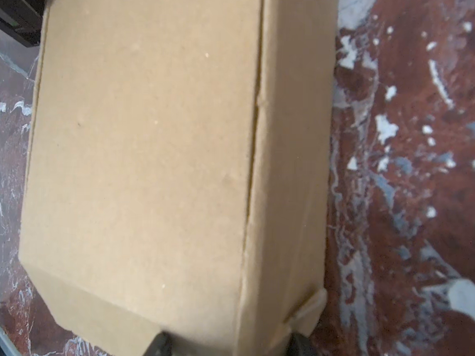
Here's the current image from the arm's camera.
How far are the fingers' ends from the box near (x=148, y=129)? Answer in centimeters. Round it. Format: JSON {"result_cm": 7}
